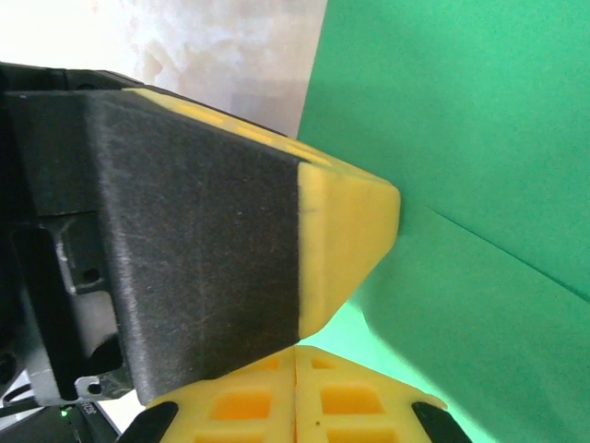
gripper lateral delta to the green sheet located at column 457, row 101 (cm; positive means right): 3.5
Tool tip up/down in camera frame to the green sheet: up
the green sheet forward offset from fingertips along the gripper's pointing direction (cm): 1.4
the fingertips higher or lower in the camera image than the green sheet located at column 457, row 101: lower
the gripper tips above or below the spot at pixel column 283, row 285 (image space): below
